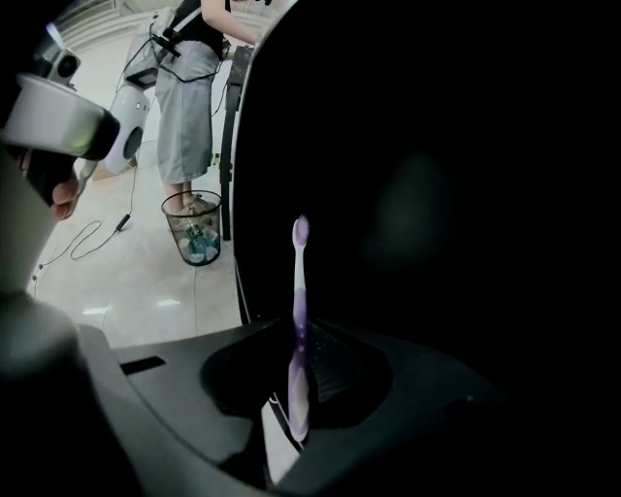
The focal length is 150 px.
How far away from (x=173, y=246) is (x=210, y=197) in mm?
347

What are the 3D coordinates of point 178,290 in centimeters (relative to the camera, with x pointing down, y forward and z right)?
(17.4, 47.1, -50.6)

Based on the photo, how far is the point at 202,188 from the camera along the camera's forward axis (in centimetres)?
120.2

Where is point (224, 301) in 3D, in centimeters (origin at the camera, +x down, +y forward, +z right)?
(20.8, 51.0, -30.6)

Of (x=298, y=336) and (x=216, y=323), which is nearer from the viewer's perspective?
(x=298, y=336)

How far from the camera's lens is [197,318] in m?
0.427

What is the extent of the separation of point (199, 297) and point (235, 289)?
148 mm

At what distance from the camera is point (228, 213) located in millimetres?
668

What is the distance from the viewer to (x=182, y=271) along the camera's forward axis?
1.773ft

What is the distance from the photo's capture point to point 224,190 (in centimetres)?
59.2

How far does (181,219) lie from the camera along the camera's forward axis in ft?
1.401

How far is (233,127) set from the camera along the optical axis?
43.8 cm

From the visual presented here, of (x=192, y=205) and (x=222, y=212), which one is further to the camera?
(x=222, y=212)

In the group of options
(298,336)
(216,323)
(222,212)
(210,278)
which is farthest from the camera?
(222,212)

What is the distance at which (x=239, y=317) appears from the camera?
0.478 metres

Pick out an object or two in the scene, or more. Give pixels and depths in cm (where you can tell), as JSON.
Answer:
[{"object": "bin", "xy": [193, 228], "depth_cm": 47.5}, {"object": "purple toothbrush", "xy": [301, 290]}, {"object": "person", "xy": [189, 98]}]

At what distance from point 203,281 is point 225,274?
10.1 cm

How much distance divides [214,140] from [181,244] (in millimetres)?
2726
